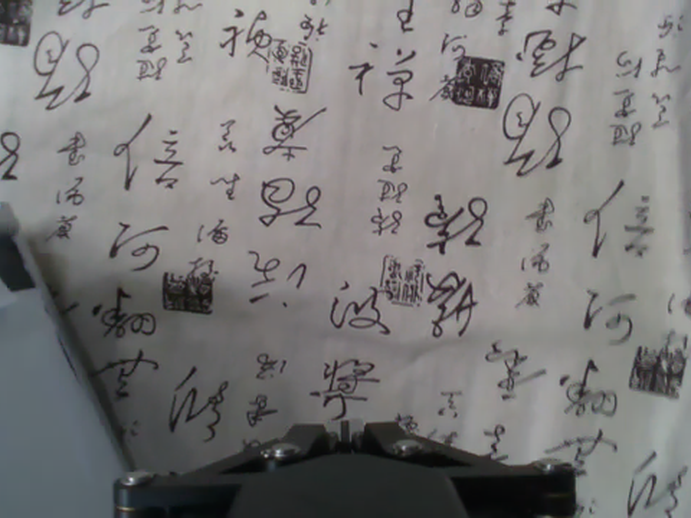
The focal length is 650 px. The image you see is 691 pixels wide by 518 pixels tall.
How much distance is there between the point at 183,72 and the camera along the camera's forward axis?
0.410 m

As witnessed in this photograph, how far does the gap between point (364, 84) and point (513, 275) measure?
0.152m

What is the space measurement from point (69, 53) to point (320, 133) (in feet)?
0.543

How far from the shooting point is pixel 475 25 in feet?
1.311

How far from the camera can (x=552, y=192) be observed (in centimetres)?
40.3

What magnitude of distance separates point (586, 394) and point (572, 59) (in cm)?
20.9

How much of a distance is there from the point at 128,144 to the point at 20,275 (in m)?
0.102

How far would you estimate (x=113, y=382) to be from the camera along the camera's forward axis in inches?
16.69

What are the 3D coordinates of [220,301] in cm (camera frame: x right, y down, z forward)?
(-7.9, 2.7, 41.3)

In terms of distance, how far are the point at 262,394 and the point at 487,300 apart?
0.156 metres

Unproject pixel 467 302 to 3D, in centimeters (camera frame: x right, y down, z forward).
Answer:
(7.6, 2.8, 40.7)

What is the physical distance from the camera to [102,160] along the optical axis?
41.6 centimetres

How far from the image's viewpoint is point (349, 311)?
1.343 ft

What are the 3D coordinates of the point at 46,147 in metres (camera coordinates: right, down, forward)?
(-0.189, -0.071, 0.417)

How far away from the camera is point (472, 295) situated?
40.7cm

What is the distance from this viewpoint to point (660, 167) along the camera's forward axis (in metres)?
0.398

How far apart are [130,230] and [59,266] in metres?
0.050

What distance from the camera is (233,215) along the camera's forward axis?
415mm
